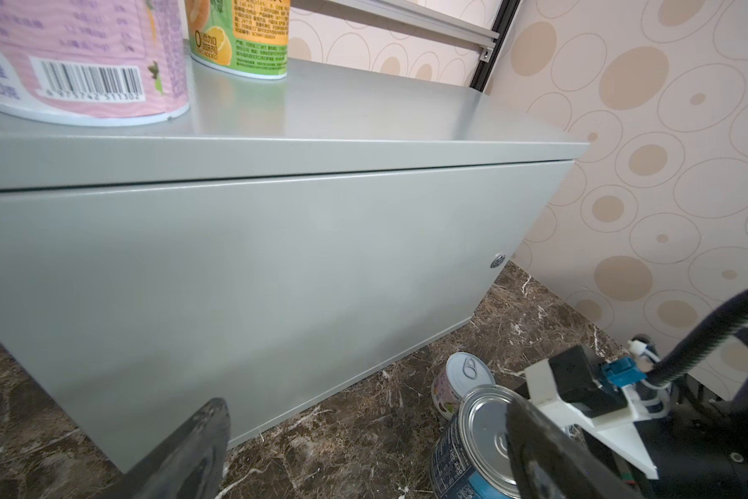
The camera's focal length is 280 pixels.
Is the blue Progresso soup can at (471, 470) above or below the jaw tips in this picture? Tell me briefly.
The blue Progresso soup can at (471, 470) appears below the jaw tips in the picture.
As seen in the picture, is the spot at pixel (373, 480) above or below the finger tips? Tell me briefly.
In the picture, the spot at pixel (373, 480) is below the finger tips.
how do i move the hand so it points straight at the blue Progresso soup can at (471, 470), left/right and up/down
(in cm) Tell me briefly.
9.6 centimetres to the right and 19.4 centimetres down.
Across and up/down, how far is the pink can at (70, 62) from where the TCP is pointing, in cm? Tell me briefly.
The offset is 10.3 centimetres to the left and 10.0 centimetres up.
